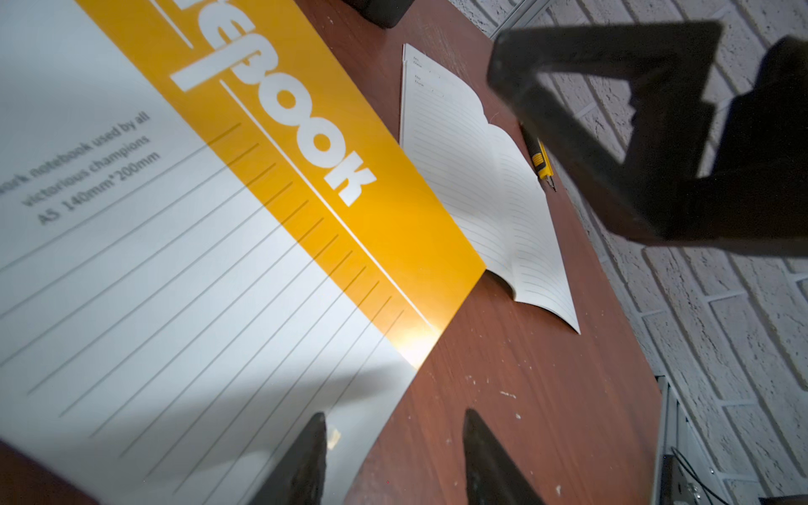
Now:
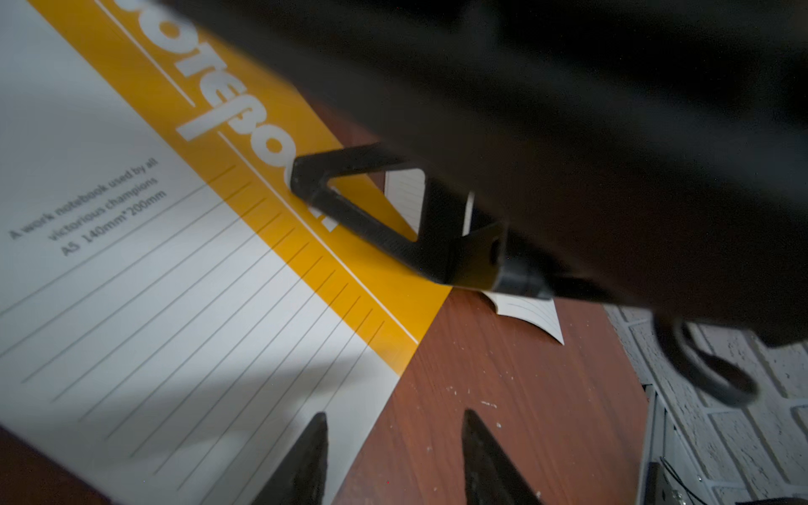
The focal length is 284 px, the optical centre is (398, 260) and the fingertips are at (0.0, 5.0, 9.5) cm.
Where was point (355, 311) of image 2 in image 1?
[372, 298]
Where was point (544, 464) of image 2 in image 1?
[564, 457]
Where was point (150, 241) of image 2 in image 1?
[143, 212]
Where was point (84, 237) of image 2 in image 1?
[65, 204]
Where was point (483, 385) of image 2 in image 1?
[502, 374]
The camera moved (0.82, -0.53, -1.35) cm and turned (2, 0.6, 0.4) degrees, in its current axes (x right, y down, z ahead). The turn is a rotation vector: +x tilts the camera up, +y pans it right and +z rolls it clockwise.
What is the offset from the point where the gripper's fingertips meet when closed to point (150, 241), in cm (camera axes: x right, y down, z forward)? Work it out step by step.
In image 1: (143, 212)
Lens distortion: small
Corrected for the turn = (143, 212) rotated by (-2, -0.6, -0.4) degrees = (139, 224)
Disparity in y = 224 - 241 = -17 px
Pixels from centre = 224 - 260 = -36 px
Depth = (focal length * move down - pixels from centre * move ahead) / disparity = (284 * (-0.53) - (-36) * (-1.35)) / (-17) = (-150.52 - 48.6) / (-17) = -199.12 / (-17) = 11.7 cm
Right of the camera = (x - centre x) * depth / focal length = (150 - 398) * 11.7 / 284 = -10.2 cm
Down from the camera = (y - centre y) * depth / focal length = (241 - 260) * 11.7 / 284 = -0.8 cm
Offset = (right, down, depth) - fingertips = (-10.2, -0.8, 11.7) - (0.0, 5.0, 9.5) = (-10.2, -5.8, 2.2) cm
Between the fingers? no
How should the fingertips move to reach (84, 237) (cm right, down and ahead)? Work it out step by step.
In image 1: (65, 204)
Lens distortion: small, but non-square pixels can throw off triangulation
Estimated depth: about 9.8 cm
Right of the camera = (x - centre x) * depth / focal length = (84 - 398) * 9.8 / 284 = -10.8 cm
Down from the camera = (y - centre y) * depth / focal length = (237 - 260) * 9.8 / 284 = -0.8 cm
Offset = (right, down, depth) - fingertips = (-10.8, -0.8, 9.8) - (0.0, 5.0, 9.5) = (-10.8, -5.8, 0.3) cm
Between the fingers? no
